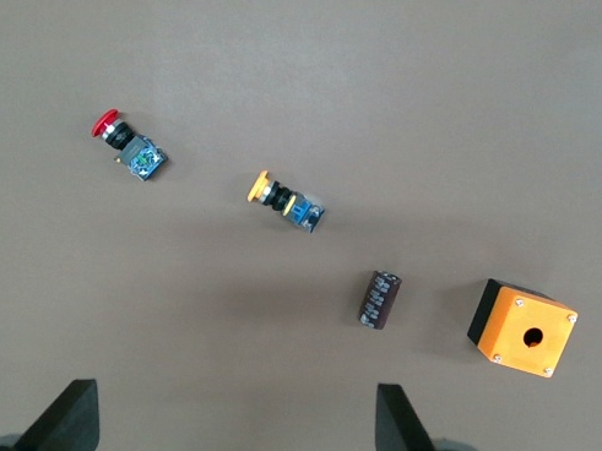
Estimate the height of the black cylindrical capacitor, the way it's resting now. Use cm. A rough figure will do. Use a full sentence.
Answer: As it sits, the black cylindrical capacitor is 3 centimeters tall.
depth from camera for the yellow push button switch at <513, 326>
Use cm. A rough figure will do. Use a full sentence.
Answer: The depth at the yellow push button switch at <513, 326> is 49 centimeters.
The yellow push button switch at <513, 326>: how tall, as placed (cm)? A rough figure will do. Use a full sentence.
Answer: The yellow push button switch at <513, 326> rises 6 centimeters from the table.
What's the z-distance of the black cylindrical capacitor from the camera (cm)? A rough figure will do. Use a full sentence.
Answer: Measured from the camera, the black cylindrical capacitor is 53 centimeters away.
